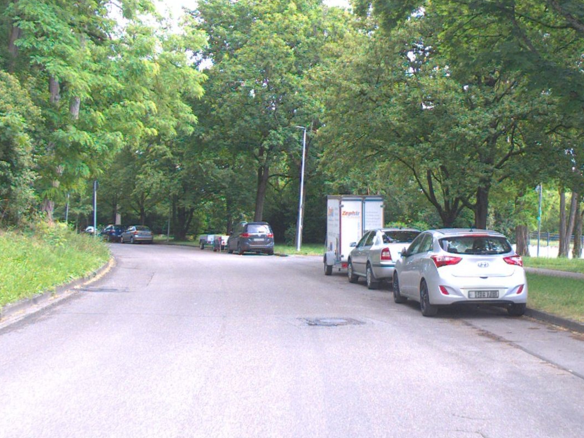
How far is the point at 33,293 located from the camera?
1603 centimetres

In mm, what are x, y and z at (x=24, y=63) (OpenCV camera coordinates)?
(-7866, -4393, 27110)

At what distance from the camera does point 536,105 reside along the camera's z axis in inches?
940

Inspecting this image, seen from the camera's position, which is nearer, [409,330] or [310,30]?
[409,330]

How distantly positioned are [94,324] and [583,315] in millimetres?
7520

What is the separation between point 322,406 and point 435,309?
7.75 meters

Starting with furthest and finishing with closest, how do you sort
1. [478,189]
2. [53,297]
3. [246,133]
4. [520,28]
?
1. [246,133]
2. [478,189]
3. [520,28]
4. [53,297]

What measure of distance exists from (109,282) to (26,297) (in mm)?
7568

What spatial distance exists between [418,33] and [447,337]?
13222mm

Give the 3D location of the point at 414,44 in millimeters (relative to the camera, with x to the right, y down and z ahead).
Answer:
(3610, -4910, 25996)

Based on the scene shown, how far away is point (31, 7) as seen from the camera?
24.9m

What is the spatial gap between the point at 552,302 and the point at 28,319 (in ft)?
28.7

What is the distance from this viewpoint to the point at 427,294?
50.2ft

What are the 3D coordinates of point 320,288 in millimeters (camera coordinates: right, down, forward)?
(681, 1595, 21554)

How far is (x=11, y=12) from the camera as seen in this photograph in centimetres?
2553

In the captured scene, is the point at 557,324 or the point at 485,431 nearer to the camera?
the point at 485,431

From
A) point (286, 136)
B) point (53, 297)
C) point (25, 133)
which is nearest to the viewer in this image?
point (53, 297)

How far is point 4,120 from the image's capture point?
2176 cm

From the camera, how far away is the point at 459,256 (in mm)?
14776

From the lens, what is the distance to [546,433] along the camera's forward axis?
21.5 feet

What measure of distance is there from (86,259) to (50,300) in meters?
6.60

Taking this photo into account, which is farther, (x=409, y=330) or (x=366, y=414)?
(x=409, y=330)

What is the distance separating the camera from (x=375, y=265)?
21448mm
